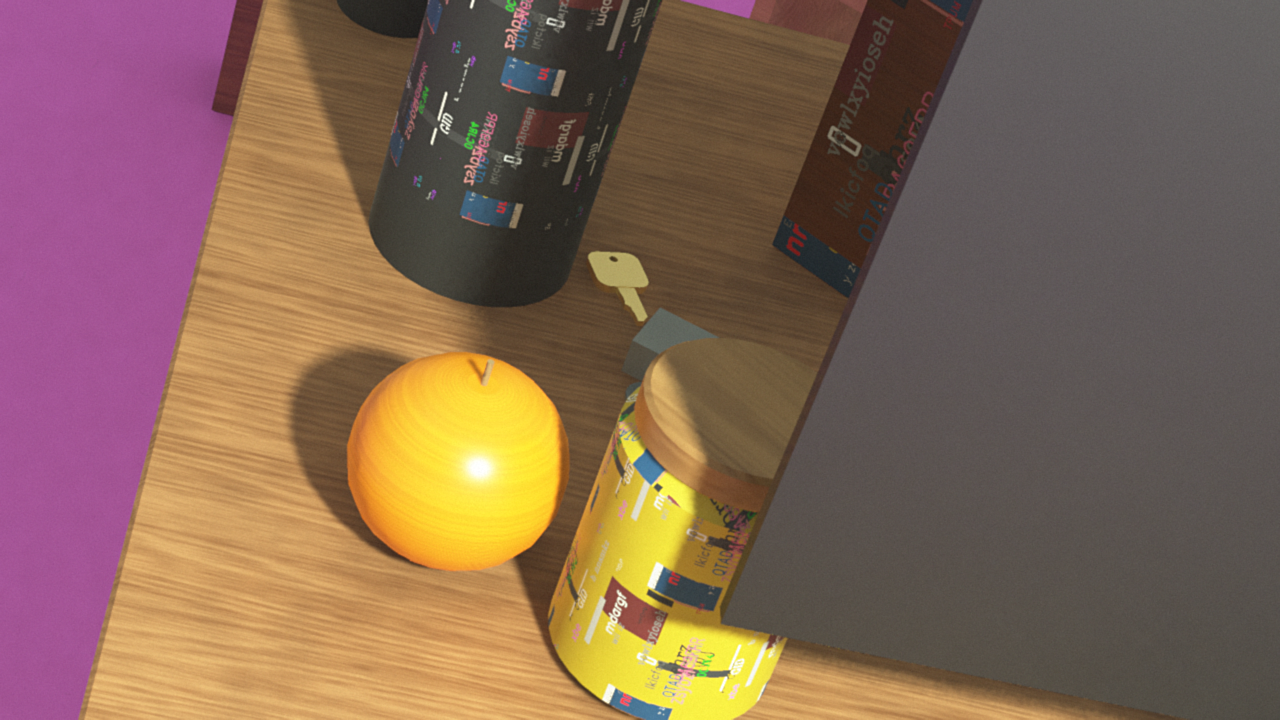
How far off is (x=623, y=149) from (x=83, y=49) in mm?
1525

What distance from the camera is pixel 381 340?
107.9cm

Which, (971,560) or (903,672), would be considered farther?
(903,672)

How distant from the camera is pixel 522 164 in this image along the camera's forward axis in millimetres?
1073

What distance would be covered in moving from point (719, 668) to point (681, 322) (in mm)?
222

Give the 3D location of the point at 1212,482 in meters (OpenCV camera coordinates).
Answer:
(0.175, 0.038, 0.835)

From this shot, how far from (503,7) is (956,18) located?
0.197m

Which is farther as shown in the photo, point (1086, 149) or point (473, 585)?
point (473, 585)

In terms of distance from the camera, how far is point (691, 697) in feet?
3.083

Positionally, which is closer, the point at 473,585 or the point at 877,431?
the point at 877,431

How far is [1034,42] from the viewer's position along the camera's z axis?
0.738 meters

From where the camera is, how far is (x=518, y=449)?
3.102 ft

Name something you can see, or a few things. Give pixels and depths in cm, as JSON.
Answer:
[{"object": "key", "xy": [620, 280], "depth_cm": 115.1}]

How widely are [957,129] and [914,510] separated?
139mm

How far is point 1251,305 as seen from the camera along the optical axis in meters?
0.794

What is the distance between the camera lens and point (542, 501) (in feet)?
3.136

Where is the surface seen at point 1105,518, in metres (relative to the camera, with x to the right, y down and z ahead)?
(0.144, 0.049, 0.843)

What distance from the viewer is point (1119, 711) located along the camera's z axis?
103.1 cm
